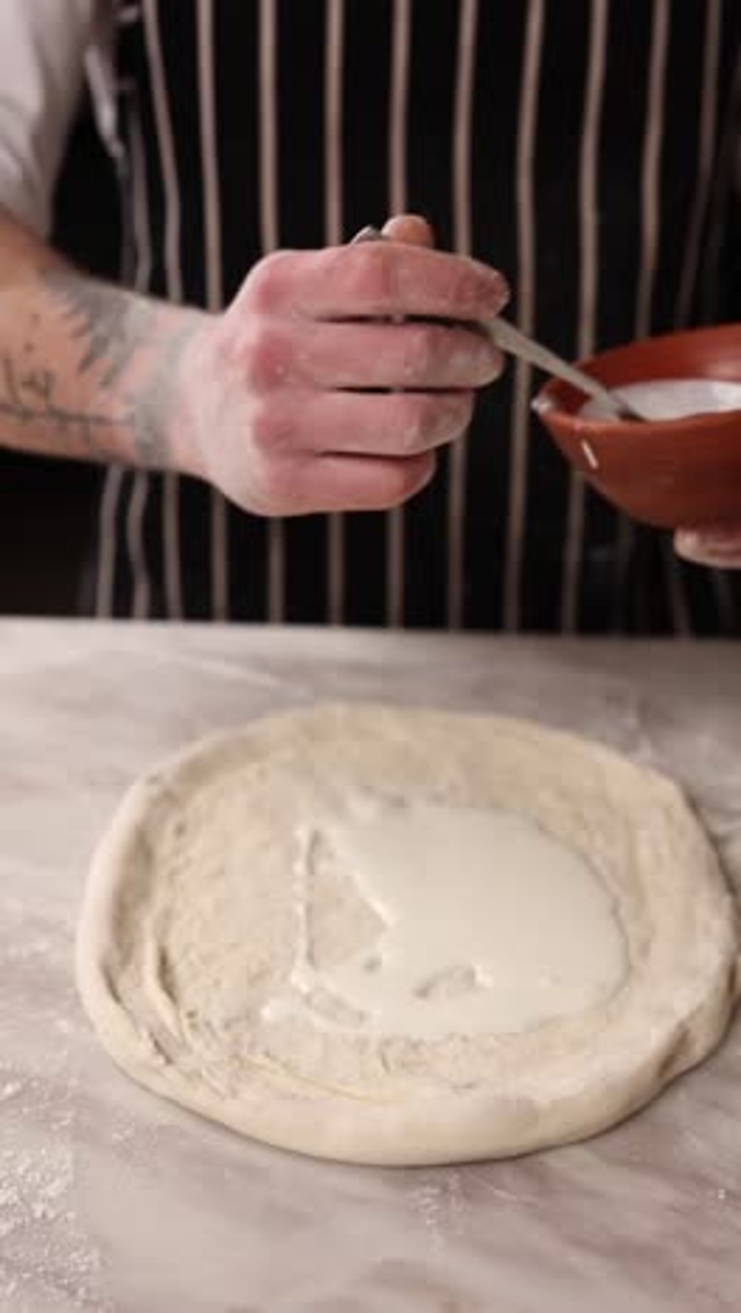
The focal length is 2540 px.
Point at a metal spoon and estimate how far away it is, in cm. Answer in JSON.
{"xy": [537, 354], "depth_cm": 97.7}
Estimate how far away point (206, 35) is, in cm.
118.0
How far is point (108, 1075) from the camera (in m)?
0.92
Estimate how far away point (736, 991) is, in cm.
95.4
